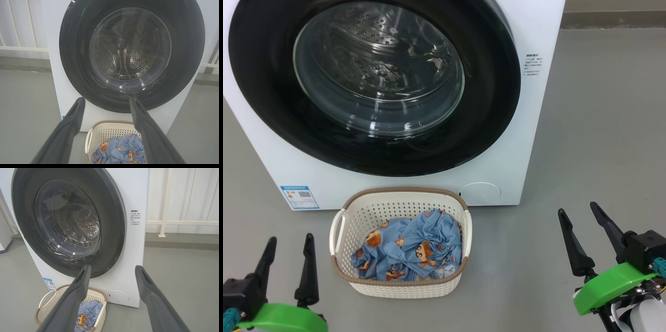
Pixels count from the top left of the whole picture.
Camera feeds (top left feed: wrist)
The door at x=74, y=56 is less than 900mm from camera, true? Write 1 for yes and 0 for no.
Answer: 1
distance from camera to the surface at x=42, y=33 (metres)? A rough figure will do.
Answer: ~1.03m
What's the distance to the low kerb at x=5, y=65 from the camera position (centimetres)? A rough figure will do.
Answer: ~113cm
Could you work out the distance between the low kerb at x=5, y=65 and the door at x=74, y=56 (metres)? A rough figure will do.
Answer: ~1.22m
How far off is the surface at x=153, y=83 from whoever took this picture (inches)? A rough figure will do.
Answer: ~18in
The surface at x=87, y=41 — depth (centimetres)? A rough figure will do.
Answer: ~38cm
